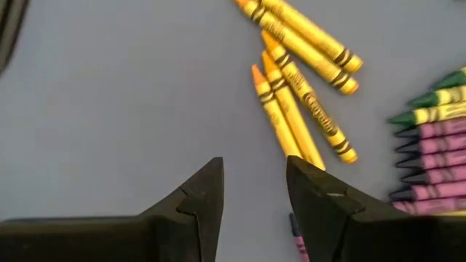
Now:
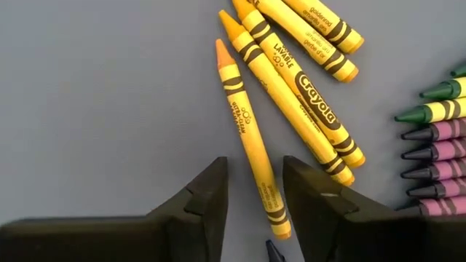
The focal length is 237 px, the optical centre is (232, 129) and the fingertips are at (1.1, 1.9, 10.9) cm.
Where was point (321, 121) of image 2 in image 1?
[321, 129]
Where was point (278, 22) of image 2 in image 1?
[297, 52]
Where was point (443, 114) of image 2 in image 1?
[426, 118]
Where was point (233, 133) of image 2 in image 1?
[268, 132]
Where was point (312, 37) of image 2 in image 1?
[322, 62]
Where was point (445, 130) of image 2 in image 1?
[429, 130]
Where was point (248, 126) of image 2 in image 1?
[279, 127]
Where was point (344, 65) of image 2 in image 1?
[347, 82]
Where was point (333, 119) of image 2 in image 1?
[330, 129]
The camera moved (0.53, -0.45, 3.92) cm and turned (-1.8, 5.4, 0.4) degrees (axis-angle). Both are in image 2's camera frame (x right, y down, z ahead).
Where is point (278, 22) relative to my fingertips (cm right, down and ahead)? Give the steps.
Match in image 1: (297, 52)
Lens distortion: small
Without the rotation = (297, 52) rotated by (1.8, -5.4, -0.4) degrees = (274, 45)
Parallax in y = 45 - 22 = 23 px
Pixels from centre = 45 - 129 = -84 px
Depth = (focal length × move down - pixels from centre × move ahead) / parallax = (237 × (-0.45) - (-84) × 3.92) / 23 = (-106.65 - (-329.28)) / 23 = 222.63 / 23 = 9.7 cm
Right of the camera = (x - centre x) × depth / focal length = (278 - 232) × 9.7 / 237 = 1.9 cm
Down from the camera = (y - centre y) × depth / focal length = (22 - 129) × 9.7 / 237 = -4.4 cm
Offset = (right, down, depth) - fingertips = (1.9, -4.4, 9.7) - (1.1, 1.9, 10.9) = (0.8, -6.3, -1.2) cm
Between the fingers? no
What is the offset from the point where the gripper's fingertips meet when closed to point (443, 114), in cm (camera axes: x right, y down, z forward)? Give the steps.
Match in image 1: (426, 118)
Lens distortion: small
Without the rotation = (426, 118) rotated by (1.8, -5.4, -0.4) degrees = (391, 110)
Parallax in x = 391 - 443 = -52 px
Pixels from centre = 391 - 232 = 159 px
Depth = (focal length × move right - pixels from centre × move ahead) / parallax = (237 × 0.53 - 159 × 3.92) / (-52) = (125.61 - 623.28) / (-52) = -497.67 / (-52) = 9.6 cm
Right of the camera = (x - centre x) × depth / focal length = (443 - 232) × 9.6 / 237 = 8.5 cm
Down from the camera = (y - centre y) × depth / focal length = (114 - 129) × 9.6 / 237 = -0.6 cm
Offset = (right, down, depth) - fingertips = (8.5, -0.6, 9.6) - (1.1, 1.9, 10.9) = (7.4, -2.5, -1.3) cm
Between the fingers? no
